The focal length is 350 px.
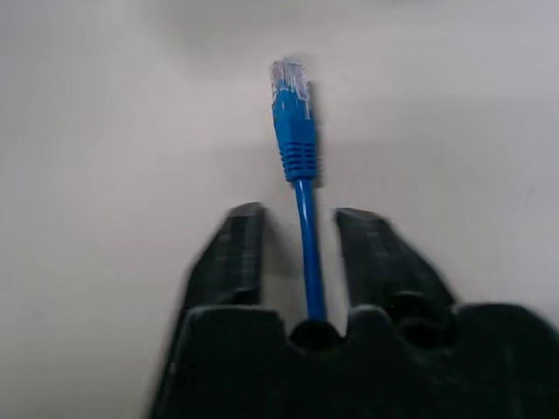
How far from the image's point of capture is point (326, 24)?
12.8cm

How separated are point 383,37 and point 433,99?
30 millimetres

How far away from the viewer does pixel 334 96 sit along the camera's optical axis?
0.390ft

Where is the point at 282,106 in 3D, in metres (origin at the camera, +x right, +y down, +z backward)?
(0.003, -0.034, -0.116)

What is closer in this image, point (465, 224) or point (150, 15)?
point (465, 224)

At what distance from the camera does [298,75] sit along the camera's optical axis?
0.396 ft

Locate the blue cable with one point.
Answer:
(301,219)

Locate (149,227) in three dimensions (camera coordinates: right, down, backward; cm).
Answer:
(-3.8, 0.6, -10.6)

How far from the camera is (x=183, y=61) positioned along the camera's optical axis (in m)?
0.124

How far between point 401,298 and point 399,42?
99 millimetres

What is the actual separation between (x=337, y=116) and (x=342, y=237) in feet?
0.137

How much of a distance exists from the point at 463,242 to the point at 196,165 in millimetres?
85

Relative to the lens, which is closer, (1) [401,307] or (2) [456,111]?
(1) [401,307]

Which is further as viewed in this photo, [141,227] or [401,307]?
[141,227]

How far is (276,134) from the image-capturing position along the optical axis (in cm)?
11.6

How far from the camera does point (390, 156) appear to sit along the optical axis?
0.368 feet

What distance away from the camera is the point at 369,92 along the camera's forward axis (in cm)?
11.9

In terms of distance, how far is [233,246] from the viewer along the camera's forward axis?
0.279 ft
